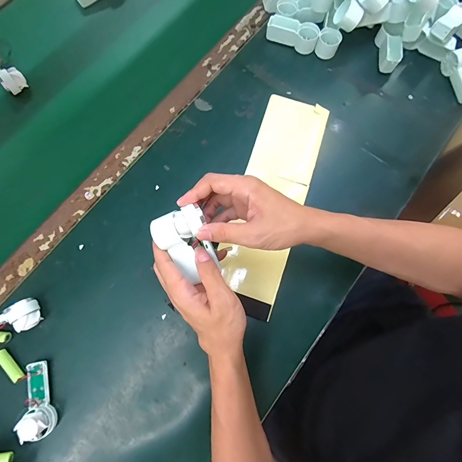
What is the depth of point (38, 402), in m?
0.360
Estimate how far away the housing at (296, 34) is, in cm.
51.3
